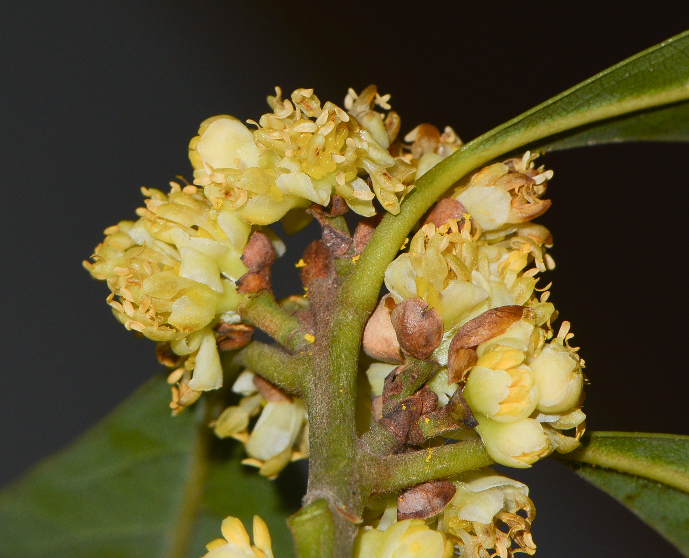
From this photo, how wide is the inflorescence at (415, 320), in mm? roughly 28 mm
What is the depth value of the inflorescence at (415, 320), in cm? It's roughly 5.4 cm from the lens.
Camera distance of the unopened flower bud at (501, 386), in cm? The unopened flower bud at (501, 386) sits about 5.2 cm away.
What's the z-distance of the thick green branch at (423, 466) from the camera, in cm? Roughly 5.3 cm from the viewpoint.
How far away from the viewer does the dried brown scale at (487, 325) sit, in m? The depth is 0.053 m.
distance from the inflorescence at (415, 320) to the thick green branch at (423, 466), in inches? 0.3 in or so.
